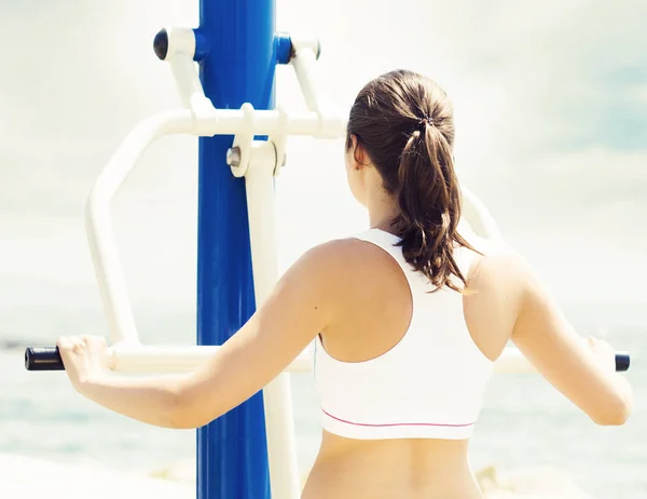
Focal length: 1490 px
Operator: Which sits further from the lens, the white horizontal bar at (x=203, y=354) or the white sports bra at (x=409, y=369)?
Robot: The white horizontal bar
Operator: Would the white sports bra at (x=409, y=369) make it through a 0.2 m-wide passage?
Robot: No
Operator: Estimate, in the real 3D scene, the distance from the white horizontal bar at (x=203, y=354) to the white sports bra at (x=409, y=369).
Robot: 0.70 m
